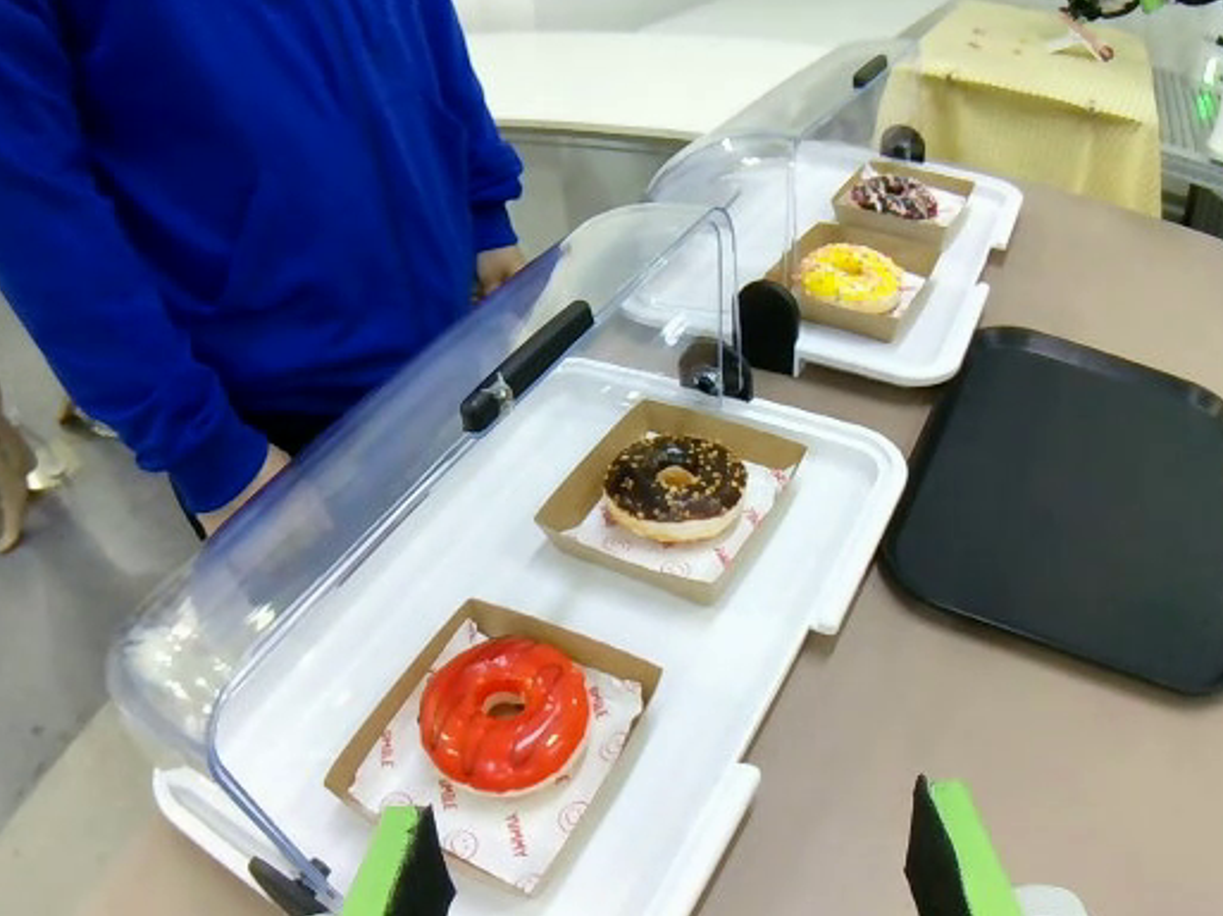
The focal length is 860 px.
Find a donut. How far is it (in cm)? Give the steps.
Position in the image: (506, 707)
Opposite edges: (420, 716), (587, 716)
Span in pixels = 587 - 420 = 167 px
Physical span ≈ 9.0 cm
Depth = focal length · physical span / span in pixels = 860 · 9.0 / 167 = 46.3 cm
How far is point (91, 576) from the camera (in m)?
2.02
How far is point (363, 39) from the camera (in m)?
0.59
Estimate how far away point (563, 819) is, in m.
0.43
